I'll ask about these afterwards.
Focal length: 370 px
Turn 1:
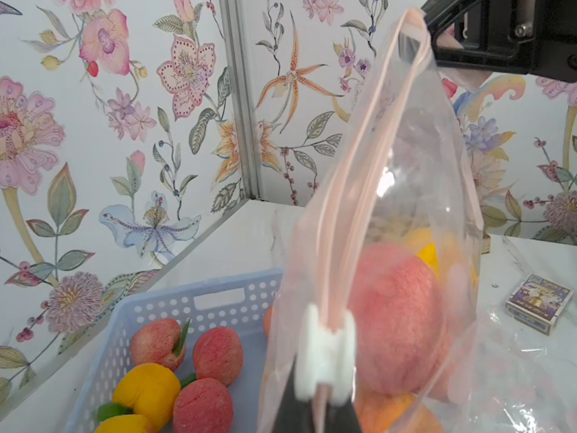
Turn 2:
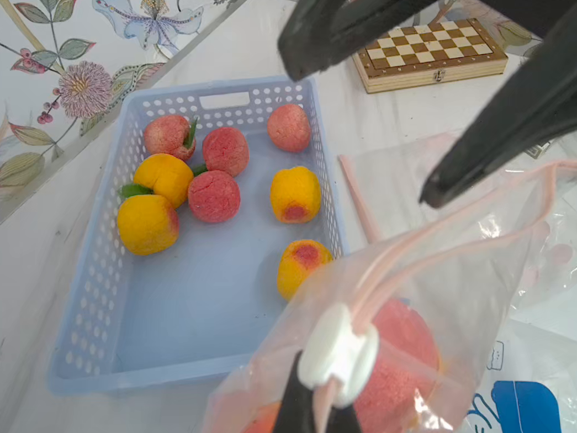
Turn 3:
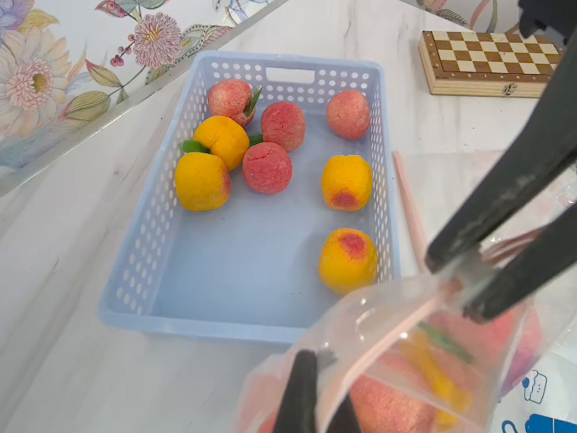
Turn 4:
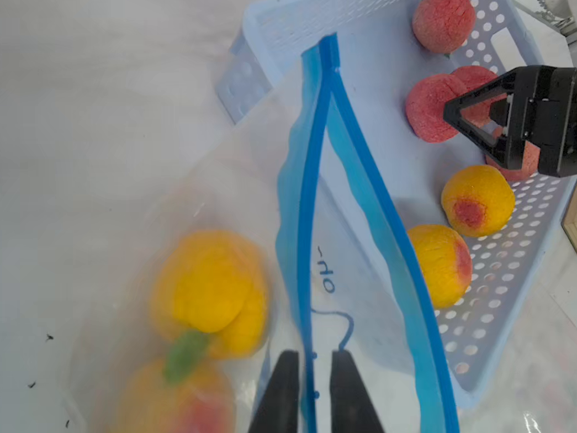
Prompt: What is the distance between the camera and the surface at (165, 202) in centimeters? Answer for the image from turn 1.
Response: 75.5

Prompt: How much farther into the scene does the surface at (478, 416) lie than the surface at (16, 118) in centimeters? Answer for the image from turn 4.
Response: 14.0

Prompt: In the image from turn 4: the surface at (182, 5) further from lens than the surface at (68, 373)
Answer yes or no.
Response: yes

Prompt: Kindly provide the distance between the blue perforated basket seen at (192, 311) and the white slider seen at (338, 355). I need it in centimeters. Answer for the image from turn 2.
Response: 36.1

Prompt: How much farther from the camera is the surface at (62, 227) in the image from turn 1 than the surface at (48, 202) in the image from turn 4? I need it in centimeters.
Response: 37.2

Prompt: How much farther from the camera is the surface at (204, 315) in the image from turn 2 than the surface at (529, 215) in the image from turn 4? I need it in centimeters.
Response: 7.4

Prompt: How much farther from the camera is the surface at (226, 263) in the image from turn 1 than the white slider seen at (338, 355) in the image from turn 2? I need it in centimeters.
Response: 62.8

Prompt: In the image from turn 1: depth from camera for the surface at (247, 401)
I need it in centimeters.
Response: 45.8

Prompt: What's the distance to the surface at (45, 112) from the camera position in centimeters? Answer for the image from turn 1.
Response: 52.7

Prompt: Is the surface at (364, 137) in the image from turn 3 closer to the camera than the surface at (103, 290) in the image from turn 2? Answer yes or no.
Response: no

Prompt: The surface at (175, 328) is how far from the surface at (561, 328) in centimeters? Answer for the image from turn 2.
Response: 39.8

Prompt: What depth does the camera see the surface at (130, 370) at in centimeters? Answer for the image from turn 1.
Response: 44.3

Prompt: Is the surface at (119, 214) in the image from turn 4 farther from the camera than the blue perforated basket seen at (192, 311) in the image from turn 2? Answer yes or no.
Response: no

